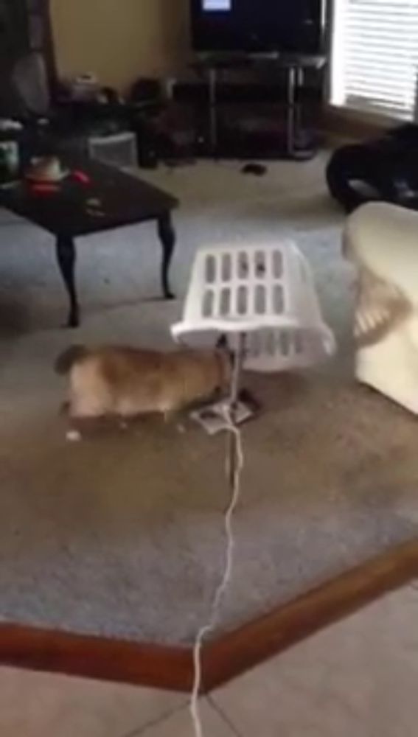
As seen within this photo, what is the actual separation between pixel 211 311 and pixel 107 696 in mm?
1083

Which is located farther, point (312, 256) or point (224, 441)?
point (312, 256)

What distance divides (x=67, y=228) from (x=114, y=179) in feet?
1.80

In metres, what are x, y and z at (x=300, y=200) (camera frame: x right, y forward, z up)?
(0.43, 4.59, 0.79)

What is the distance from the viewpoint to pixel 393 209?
265 cm

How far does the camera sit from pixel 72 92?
207 inches

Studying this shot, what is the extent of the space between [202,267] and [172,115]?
2.86 metres

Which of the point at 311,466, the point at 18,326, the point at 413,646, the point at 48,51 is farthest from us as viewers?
the point at 48,51

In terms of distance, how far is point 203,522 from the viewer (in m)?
2.31

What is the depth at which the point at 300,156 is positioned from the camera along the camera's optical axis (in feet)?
17.4

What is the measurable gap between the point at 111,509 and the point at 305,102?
3.72 metres

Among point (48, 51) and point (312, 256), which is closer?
point (312, 256)

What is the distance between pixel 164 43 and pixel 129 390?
12.1 feet

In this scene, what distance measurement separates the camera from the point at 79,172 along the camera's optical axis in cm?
372

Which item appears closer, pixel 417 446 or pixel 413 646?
pixel 413 646

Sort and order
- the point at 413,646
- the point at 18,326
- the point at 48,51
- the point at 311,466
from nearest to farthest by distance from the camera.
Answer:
the point at 413,646 < the point at 311,466 < the point at 18,326 < the point at 48,51

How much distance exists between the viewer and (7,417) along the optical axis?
2.77 m

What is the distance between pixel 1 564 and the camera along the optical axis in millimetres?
2184

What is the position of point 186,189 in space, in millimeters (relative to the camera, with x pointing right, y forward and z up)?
(-111, 4863, 893)

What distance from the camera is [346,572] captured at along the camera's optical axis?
2.13 meters

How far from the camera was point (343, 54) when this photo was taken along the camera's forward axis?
553 cm

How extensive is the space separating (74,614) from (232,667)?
36 centimetres

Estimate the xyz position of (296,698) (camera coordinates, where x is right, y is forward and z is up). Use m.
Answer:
(0.17, 1.83, -0.62)
